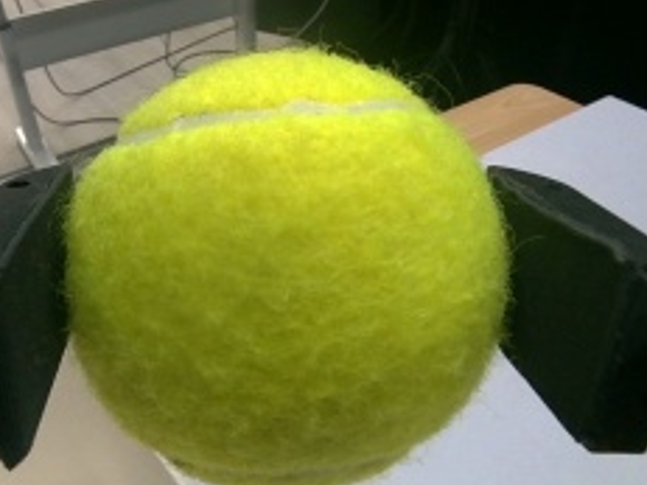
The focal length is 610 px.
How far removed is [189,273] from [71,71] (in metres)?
2.47

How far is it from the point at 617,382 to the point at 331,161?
4.9 cm

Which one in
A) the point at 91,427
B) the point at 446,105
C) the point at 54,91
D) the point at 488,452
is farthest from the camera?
the point at 54,91

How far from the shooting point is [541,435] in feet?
1.18

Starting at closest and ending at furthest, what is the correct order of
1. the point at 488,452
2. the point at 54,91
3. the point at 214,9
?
the point at 488,452, the point at 214,9, the point at 54,91

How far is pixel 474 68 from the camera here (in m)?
1.69

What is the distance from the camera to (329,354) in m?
0.08

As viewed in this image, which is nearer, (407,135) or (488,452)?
(407,135)

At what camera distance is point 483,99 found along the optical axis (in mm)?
722

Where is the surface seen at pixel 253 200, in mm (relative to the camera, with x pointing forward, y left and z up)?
(79, 9, 5)

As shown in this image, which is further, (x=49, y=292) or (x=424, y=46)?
(x=424, y=46)

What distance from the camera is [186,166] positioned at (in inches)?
3.15

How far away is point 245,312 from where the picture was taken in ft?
0.26

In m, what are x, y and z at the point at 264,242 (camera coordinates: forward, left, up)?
(0.079, 0.008, 0.000)

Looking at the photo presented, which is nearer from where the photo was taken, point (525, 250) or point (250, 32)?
point (525, 250)

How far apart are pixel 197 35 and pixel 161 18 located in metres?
0.75

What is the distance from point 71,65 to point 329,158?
8.246 feet

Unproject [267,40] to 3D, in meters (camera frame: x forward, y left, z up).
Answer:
(2.387, 0.224, 0.787)

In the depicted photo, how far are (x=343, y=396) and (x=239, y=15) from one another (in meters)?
2.08

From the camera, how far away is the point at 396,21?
185.0cm

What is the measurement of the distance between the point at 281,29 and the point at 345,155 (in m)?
2.23

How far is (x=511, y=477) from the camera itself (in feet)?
1.10

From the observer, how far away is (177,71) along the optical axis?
7.489 ft
